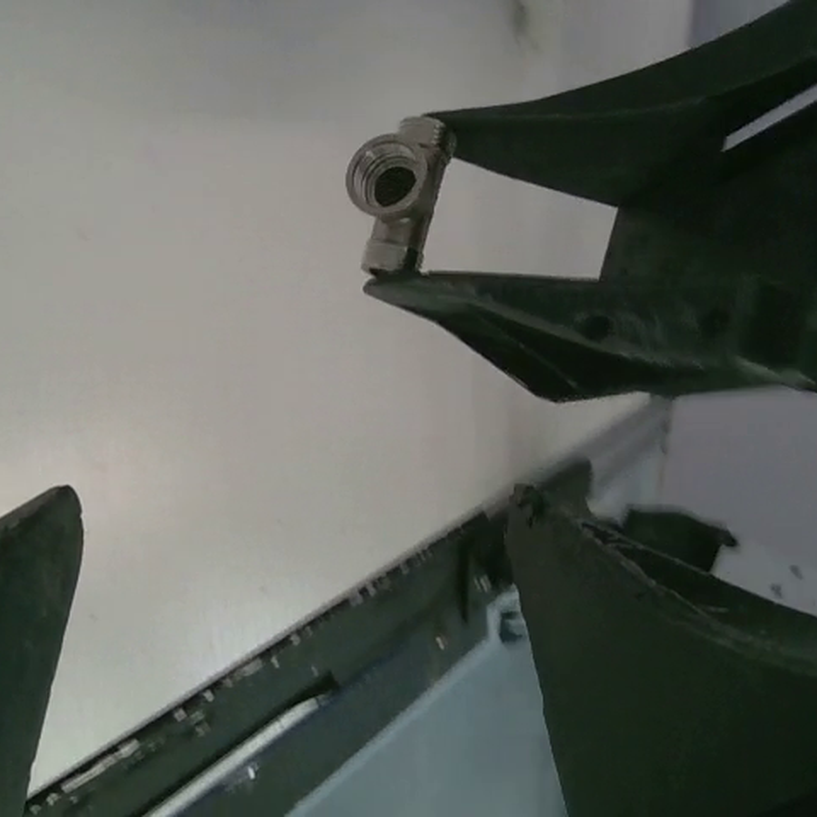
- How far to go forward till I'm level with the metal fitting near (400, 160) (millimetres)? Just the number.
= 119
- Does the metal fitting near (400, 160) lie on the left-hand or right-hand side of the gripper?
= right
